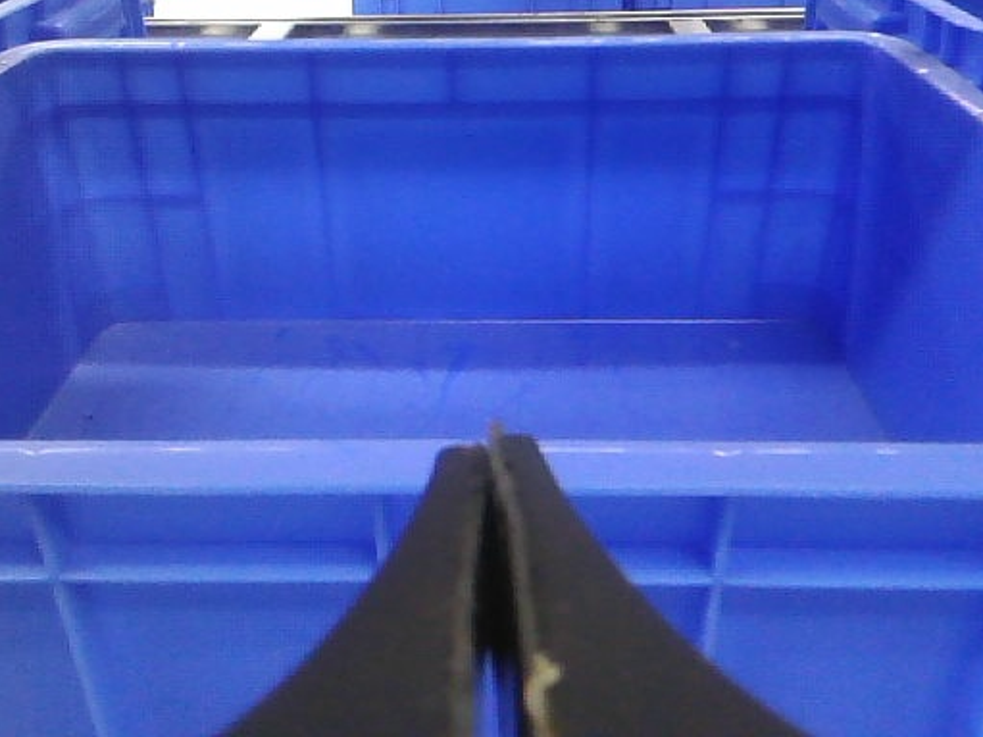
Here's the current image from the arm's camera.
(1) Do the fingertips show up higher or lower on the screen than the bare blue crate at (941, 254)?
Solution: lower
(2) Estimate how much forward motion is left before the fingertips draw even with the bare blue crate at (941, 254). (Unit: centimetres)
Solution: about 26.3 cm
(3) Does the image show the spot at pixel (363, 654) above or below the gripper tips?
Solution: below
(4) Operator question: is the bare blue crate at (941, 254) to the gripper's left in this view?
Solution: no
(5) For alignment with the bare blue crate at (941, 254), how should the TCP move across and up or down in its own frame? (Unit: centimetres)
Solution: 18.4 cm right; 6.4 cm down
